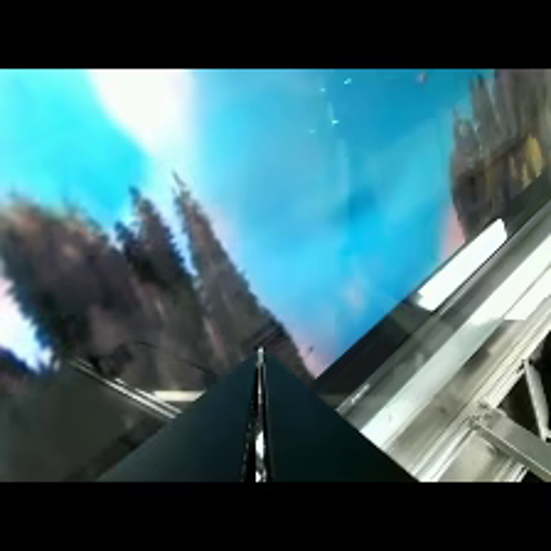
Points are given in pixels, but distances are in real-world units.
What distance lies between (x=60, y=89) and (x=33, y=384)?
186 mm

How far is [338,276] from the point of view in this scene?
54.1cm

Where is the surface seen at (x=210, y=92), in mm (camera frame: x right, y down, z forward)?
(-34, -141, 433)

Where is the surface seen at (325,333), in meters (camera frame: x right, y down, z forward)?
(0.063, 0.044, 0.537)

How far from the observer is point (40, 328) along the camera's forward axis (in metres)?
0.373

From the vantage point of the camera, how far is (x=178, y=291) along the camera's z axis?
0.434 m

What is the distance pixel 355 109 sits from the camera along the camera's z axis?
0.528 metres

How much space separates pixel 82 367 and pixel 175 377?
75 millimetres

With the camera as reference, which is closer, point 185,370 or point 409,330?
point 185,370

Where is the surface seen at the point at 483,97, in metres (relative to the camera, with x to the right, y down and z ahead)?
(0.250, -0.207, 0.651)

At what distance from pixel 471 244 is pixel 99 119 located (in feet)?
1.514

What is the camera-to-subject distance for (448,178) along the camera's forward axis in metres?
0.632

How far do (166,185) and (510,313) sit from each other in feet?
1.685

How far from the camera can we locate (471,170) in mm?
656

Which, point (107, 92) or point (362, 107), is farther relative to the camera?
point (362, 107)

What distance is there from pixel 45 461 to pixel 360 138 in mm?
372

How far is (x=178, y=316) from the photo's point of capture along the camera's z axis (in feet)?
1.432

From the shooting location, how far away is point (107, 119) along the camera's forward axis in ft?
1.268

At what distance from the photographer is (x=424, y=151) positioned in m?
0.600

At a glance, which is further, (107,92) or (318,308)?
(318,308)

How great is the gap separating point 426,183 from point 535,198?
0.237 metres
